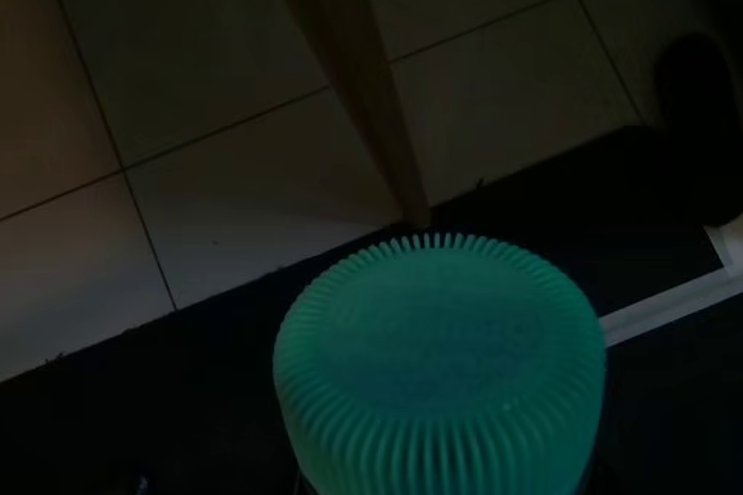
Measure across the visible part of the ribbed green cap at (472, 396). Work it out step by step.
Real span ≈ 3.7 cm
Edges: (278, 396), (601, 396)
Apparent span = 601 − 278 = 323 px
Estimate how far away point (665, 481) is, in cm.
59.7
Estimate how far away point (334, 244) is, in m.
0.642
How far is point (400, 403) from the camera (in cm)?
6.1
